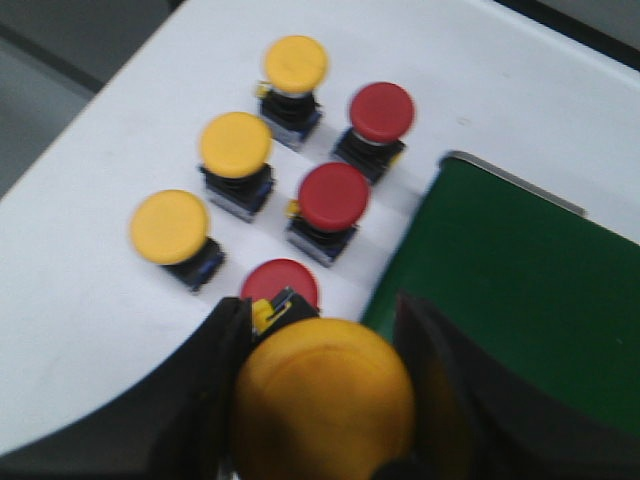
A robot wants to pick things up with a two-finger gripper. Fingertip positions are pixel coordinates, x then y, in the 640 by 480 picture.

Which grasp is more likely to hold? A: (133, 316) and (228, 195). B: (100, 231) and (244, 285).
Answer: B

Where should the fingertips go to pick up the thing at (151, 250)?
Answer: [[127, 274], [229, 212]]

